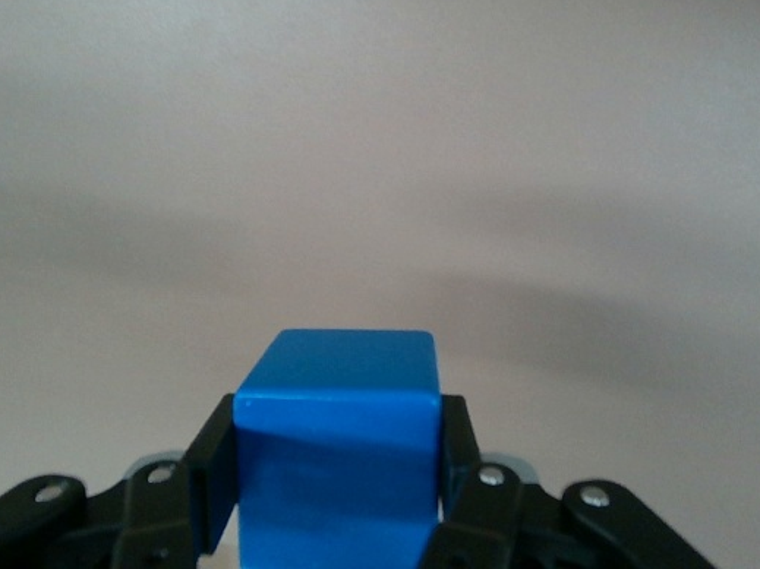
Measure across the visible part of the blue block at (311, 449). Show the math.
True span ≈ 4.7 cm
Endpoints: (239, 449), (437, 449)
Apparent span = 437 - 239 = 198 px
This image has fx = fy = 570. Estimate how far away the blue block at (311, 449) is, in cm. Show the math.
Depth = focal length × true span / apparent span = 570 × 4.7 / 198 = 13.5 cm
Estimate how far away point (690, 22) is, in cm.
35.0
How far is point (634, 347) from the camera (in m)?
0.40
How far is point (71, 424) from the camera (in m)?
0.44
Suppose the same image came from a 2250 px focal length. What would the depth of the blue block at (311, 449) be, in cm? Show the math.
Depth = focal length × true span / apparent span = 2250 × 4.7 / 198 = 53.4 cm
